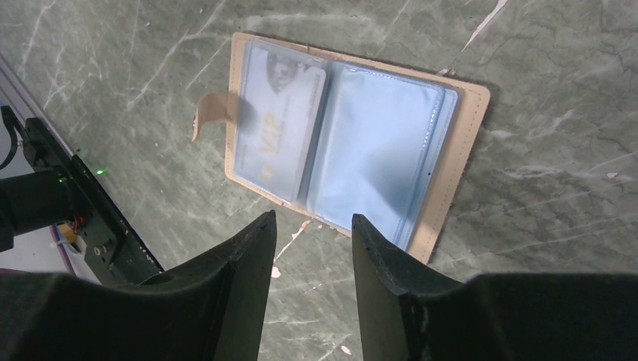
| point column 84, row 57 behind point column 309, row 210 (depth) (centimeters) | 10.1 |
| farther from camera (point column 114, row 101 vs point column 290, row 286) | point column 114, row 101 |
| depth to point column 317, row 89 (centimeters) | 18.4 |
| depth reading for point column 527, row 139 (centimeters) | 14.9 |
